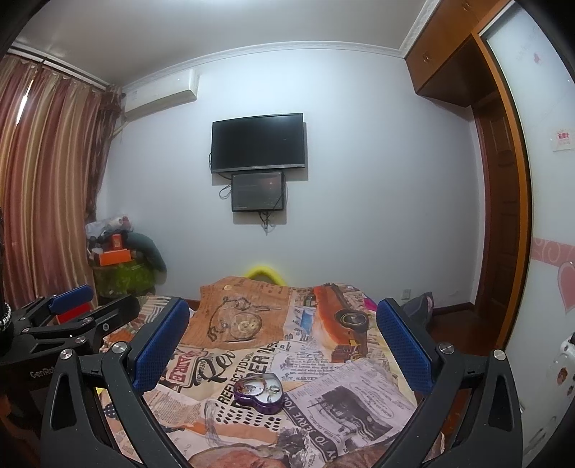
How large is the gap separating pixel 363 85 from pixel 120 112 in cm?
249.6

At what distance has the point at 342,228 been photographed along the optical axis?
163.5 centimetres

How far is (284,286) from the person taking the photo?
1112 millimetres

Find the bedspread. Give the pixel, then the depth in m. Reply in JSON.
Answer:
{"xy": [341, 396], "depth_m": 0.353}

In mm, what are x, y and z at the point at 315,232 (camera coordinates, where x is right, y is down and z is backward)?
(265, -43, -1659)

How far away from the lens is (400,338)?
0.296 feet

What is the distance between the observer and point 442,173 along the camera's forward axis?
58.36 inches

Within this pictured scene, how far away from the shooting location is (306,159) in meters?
1.600

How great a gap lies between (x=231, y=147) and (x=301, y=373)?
1.568m

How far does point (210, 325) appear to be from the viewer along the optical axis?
79.4 centimetres

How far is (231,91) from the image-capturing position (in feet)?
5.237

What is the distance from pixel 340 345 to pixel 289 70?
2012 millimetres

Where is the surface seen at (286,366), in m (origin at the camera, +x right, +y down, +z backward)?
(0.016, 0.312, -0.478)

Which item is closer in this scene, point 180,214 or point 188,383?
point 188,383

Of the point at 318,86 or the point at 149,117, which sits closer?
the point at 318,86

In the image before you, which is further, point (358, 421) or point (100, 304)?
point (100, 304)

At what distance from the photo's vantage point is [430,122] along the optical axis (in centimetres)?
143.8

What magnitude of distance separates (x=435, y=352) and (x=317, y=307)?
2.997ft

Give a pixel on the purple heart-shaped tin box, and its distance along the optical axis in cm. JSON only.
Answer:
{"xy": [259, 392], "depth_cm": 36.5}
